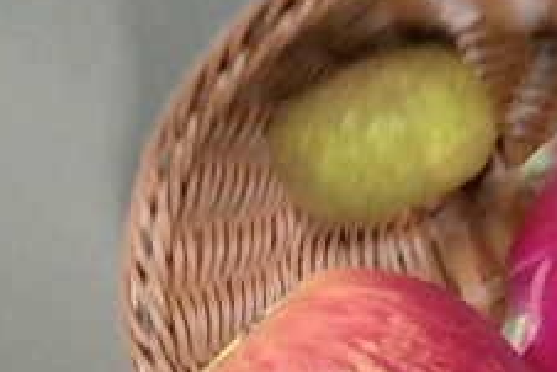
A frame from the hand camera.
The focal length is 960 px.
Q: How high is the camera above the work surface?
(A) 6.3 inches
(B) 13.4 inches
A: (B) 13.4 inches
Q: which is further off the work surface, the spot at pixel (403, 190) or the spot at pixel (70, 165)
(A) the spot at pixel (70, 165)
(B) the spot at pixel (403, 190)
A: (B) the spot at pixel (403, 190)
